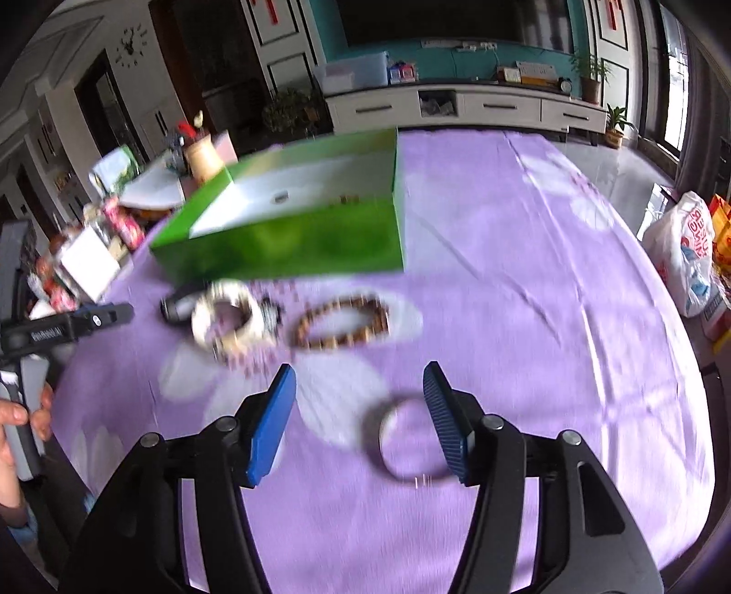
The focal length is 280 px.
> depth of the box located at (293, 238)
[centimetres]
22.4 cm
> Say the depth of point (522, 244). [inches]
9.4 in
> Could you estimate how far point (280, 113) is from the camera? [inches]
65.3 in
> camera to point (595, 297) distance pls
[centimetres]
18.0 cm
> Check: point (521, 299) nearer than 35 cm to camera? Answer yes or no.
yes
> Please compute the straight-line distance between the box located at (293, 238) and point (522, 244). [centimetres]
21.3 cm
